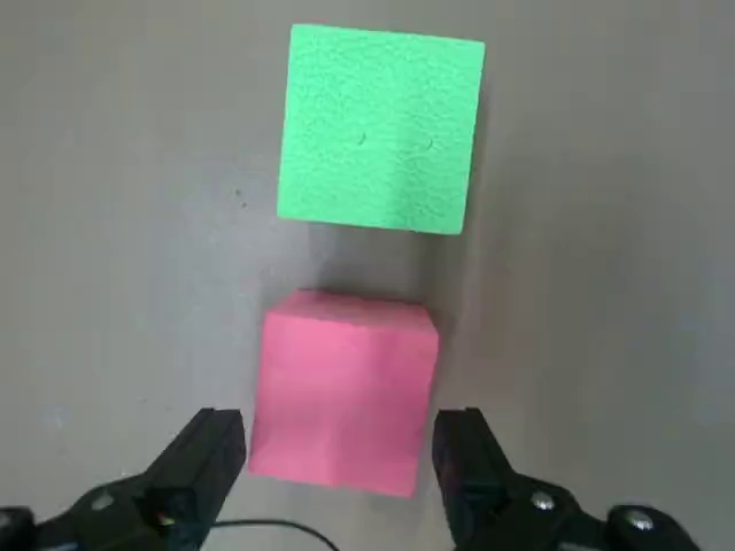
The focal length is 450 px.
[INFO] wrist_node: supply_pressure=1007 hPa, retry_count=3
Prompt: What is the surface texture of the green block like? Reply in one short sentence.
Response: Its surface looks wrinkled and slightly bumpy.

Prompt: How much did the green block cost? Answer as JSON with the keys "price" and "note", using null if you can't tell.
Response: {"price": null, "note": "The price can't be told from the photo."}

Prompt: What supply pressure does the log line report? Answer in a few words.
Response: 1007 hPa

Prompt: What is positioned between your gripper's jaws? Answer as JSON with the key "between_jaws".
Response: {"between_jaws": "pink block"}

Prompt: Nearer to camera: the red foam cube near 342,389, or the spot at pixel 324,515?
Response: That would be the red foam cube near 342,389.

